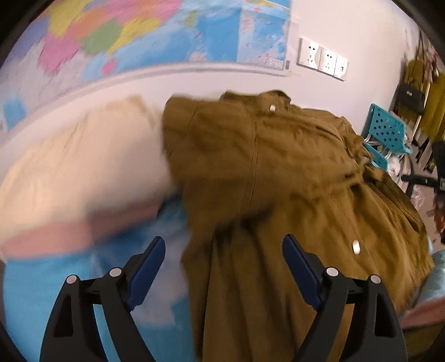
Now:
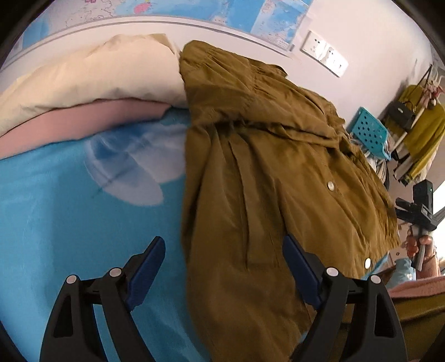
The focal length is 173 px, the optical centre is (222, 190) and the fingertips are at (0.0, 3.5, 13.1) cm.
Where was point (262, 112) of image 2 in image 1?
[272, 182]
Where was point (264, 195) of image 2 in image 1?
[271, 308]
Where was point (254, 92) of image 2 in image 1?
[257, 150]
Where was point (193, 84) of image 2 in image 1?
[180, 174]
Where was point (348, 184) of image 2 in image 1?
[375, 231]
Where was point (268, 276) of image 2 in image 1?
out of view
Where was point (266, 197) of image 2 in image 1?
[272, 311]
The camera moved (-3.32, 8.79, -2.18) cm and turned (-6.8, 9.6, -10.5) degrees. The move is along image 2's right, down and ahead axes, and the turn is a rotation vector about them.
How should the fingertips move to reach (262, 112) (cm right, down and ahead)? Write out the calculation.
Match in image 1: (272, 182)
Lens distortion: too large to triangulate
Depth by eye ≈ 21.8 cm
Right of the camera ≈ 5.7 cm
Down from the camera ≈ -10.8 cm
From the fingertips = (right, down, depth) - fingertips = (5.7, -10.8, 21.8) - (0.0, 3.5, 13.1) = (5.7, -14.3, 8.7) cm
Would closing now pinch that exact spot? no
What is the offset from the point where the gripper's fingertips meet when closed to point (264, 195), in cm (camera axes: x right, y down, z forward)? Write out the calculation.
Match in image 1: (271, 308)
Lens distortion: too large to triangulate
Depth by eye ≈ 16.3 cm
Right of the camera = (x - centre x) · depth / focal length = (264 - 222) · 16.3 / 173 = 4.0 cm
Down from the camera = (y - centre y) · depth / focal length = (195 - 190) · 16.3 / 173 = 0.5 cm
From the fingertips = (right, down, depth) - fingertips = (4.0, 0.5, 16.3) - (0.0, 3.5, 13.1) = (4.0, -3.0, 3.2) cm
Would closing now pinch that exact spot? no
